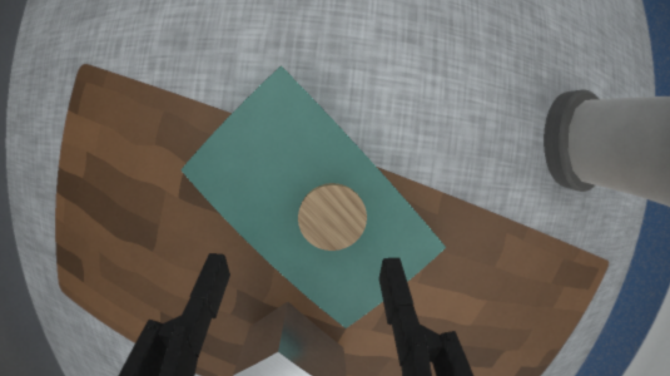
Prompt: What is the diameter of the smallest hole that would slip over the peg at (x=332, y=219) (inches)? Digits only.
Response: 1.7

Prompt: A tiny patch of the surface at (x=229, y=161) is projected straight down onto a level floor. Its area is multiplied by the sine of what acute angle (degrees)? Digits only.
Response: 90

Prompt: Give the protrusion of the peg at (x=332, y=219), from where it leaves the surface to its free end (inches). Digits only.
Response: 0.3

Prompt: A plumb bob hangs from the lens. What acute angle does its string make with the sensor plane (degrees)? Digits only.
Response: 78

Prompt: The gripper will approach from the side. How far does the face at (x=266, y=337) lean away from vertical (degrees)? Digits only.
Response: 0

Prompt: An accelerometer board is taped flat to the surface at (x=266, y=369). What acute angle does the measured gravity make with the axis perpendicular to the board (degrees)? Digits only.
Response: 0

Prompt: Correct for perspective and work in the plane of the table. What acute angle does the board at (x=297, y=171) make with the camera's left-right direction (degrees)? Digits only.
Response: 47

